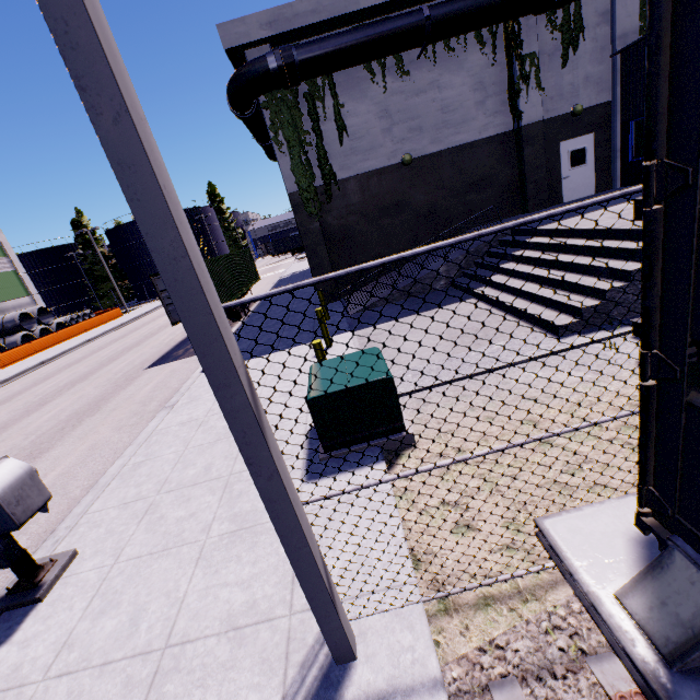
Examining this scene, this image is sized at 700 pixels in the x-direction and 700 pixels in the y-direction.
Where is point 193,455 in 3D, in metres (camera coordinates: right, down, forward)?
(-2.96, 1.99, 6.61)

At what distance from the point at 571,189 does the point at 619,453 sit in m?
15.6

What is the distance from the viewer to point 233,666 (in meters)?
3.05

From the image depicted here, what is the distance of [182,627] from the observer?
138 inches

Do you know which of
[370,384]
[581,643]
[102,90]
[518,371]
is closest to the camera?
[102,90]

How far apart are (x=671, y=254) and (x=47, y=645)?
6.09 meters

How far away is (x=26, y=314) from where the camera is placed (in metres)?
32.1

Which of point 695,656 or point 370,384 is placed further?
point 370,384

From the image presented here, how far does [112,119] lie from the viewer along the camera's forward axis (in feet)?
5.03

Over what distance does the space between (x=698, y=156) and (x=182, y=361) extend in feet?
51.8

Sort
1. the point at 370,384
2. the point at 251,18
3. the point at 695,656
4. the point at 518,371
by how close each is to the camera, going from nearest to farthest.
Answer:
the point at 695,656, the point at 370,384, the point at 518,371, the point at 251,18

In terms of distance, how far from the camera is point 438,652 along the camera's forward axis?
9.43 feet

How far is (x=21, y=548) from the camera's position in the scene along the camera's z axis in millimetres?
4457

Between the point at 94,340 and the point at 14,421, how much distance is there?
59.1 feet

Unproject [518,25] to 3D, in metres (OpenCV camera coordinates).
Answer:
(6.19, -11.87, 12.81)

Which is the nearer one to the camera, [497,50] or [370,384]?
[370,384]

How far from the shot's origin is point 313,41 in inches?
482

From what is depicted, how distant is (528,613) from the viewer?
296cm

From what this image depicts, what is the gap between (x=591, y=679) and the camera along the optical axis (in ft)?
7.96

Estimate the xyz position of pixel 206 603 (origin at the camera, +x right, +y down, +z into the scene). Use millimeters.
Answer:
(-1513, 2663, 3682)

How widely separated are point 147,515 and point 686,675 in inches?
238

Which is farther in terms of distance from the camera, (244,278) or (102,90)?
(244,278)

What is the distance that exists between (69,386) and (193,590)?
16.2m
